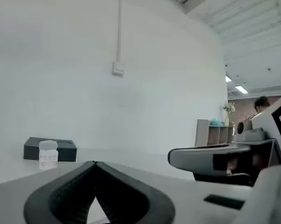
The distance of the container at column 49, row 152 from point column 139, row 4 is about 1436 millimeters.
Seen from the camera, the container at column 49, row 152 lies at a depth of 369 millimeters.
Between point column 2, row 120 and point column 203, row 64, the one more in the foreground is point column 2, row 120.
